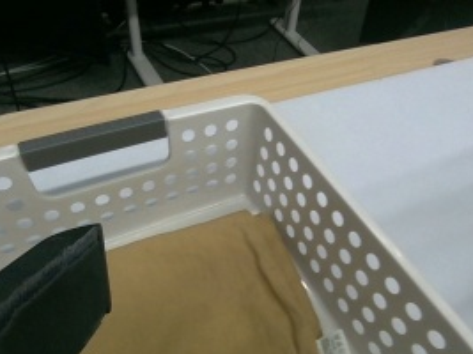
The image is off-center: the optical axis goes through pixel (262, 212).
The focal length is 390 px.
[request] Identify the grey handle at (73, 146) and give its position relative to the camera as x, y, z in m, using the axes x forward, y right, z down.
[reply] (0.206, -0.101, -0.036)
